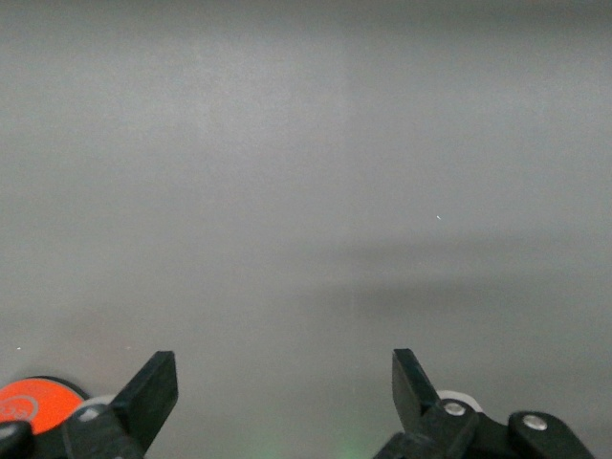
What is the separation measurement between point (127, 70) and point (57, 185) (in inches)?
7.99

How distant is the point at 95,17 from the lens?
509 mm

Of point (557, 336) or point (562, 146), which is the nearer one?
point (562, 146)

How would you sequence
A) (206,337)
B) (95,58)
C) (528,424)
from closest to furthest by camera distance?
(528,424) → (95,58) → (206,337)

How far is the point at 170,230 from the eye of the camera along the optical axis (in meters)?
0.57

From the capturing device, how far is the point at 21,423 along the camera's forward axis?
98 mm

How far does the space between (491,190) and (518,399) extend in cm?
36.8

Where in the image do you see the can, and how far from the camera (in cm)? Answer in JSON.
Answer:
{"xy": [33, 402], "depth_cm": 58.2}

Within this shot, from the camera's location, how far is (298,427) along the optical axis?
64.3 cm

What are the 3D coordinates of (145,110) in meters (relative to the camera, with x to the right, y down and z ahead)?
(-0.237, -0.179, 0.535)

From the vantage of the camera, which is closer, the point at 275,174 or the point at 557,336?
the point at 275,174

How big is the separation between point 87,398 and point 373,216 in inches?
22.46

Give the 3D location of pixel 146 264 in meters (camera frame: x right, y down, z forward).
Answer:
(-0.255, 0.048, 0.582)

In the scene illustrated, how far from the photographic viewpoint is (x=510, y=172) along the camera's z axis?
0.56 m

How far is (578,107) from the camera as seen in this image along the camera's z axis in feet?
1.76

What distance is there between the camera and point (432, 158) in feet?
1.81

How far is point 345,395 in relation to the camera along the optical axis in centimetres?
63.1

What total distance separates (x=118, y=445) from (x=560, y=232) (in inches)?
26.02
